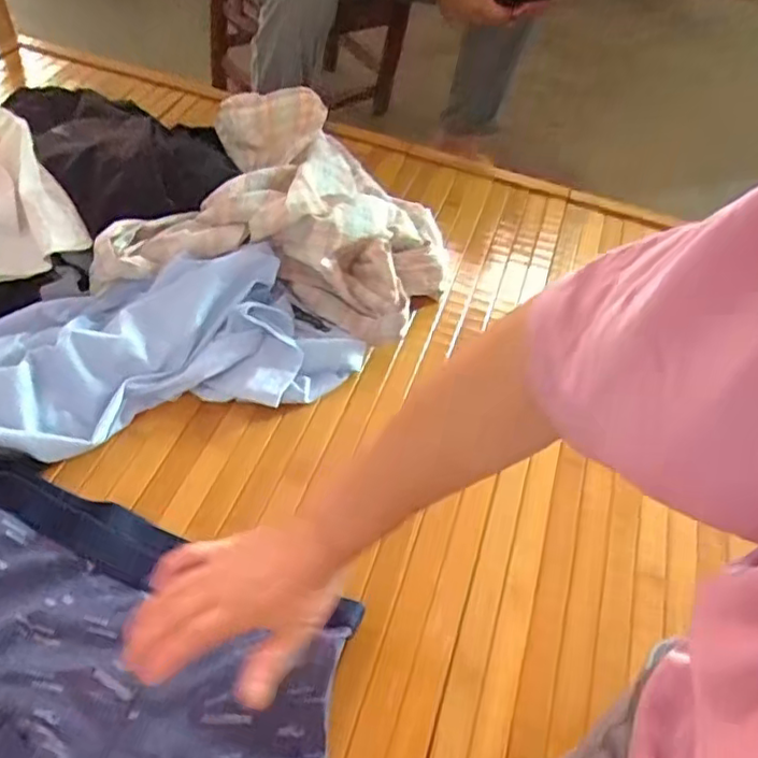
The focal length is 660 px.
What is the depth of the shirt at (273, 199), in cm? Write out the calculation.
Opposite edges: (91, 259), (449, 259)
Actual size ≈ 39.9 cm
Apparent size = 449 - 91 = 358 px
Distance from the camera = focal length * actual size / apparent size = 660 * 39.9 / 358 = 73.6 cm
